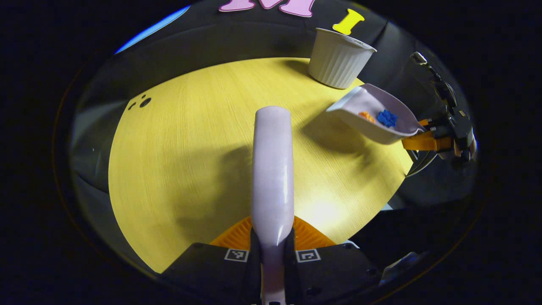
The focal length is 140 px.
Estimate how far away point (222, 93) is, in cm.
28.3
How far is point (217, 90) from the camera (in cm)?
28.9
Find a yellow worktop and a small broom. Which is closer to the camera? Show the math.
Yellow worktop: at (190, 148), depth ≈ 21.3 cm
Small broom: at (272, 169), depth ≈ 11.4 cm
Compare the depths: 11.4 < 21.3
Closer: small broom
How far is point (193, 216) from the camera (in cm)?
16.4
